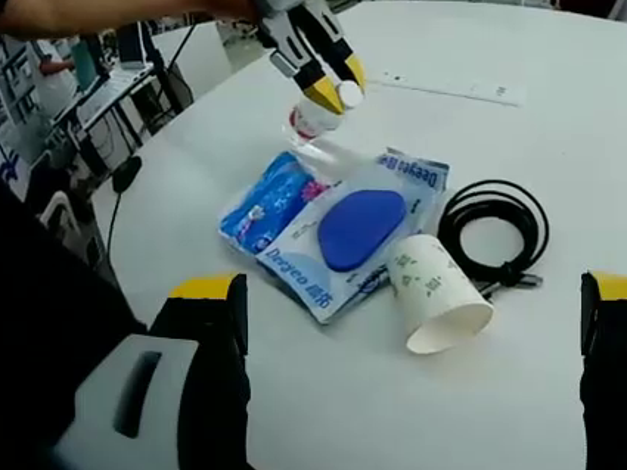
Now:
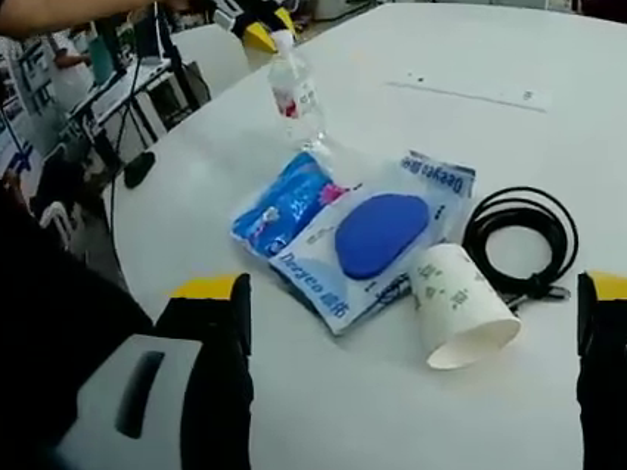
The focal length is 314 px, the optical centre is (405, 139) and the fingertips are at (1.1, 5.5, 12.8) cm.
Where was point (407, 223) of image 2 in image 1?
[385, 216]
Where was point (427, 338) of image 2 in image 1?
[405, 324]
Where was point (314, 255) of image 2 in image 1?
[299, 249]
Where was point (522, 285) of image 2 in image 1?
[495, 272]
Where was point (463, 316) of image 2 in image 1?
[437, 301]
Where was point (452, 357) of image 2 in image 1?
[429, 341]
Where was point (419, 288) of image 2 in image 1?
[396, 276]
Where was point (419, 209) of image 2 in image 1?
[396, 203]
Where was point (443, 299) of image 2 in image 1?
[418, 286]
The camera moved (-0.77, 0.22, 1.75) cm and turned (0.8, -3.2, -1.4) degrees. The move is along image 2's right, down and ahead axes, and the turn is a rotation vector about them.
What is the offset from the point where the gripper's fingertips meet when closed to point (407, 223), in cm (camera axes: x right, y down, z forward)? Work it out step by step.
Same point in image 1: (385, 216)
Lens distortion: small
Without the rotation = (385, 216) rotated by (-0.8, 3.2, 1.4) degrees = (401, 220)
Shift in x = 401 - 407 = -6 px, too small to triangulate
Estimated depth ≈ 31.4 cm
Right of the camera ≈ 0.3 cm
Down from the camera ≈ 8.6 cm
Offset = (right, down, depth) - fingertips = (0.3, 8.6, 31.4) - (1.1, 5.5, 12.8) = (-0.8, 3.1, 18.6) cm
If I closed now, would that point be between the fingertips? no
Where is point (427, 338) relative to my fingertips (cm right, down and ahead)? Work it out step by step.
Same point in image 1: (405, 324)
Lens distortion: too large to triangulate
Estimated depth ≈ 18.4 cm
Right of the camera ≈ 1.5 cm
Down from the camera ≈ 13.7 cm
Offset = (right, down, depth) - fingertips = (1.5, 13.7, 18.4) - (1.1, 5.5, 12.8) = (0.4, 8.2, 5.6) cm
If I closed now, would that point be between the fingertips? no
